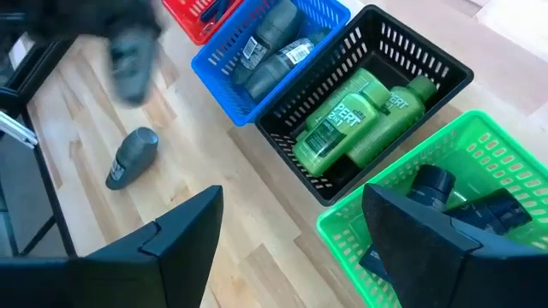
> Tell me if the black basket at pixel x=378, y=45 is further right than the fingers. Format: JSON
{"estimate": true}
> Tell me if the green basket at pixel x=471, y=148 is further right than the fingers. Format: JSON
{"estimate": true}
> Tell me if the green bottle at pixel x=402, y=110 is further right than the fingers. Format: JSON
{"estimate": true}
